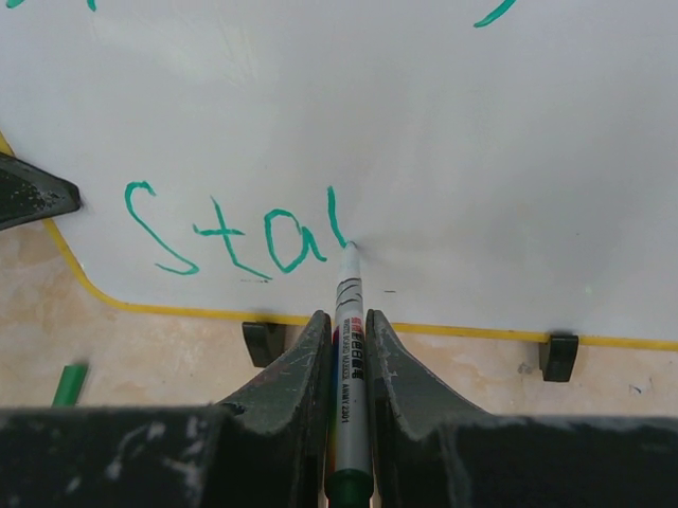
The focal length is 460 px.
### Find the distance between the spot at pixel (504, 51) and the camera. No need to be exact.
15cm

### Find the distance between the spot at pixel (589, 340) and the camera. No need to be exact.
22cm

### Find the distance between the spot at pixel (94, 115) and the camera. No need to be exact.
19cm

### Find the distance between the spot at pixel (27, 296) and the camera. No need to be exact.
32cm

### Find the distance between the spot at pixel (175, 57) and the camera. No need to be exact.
17cm

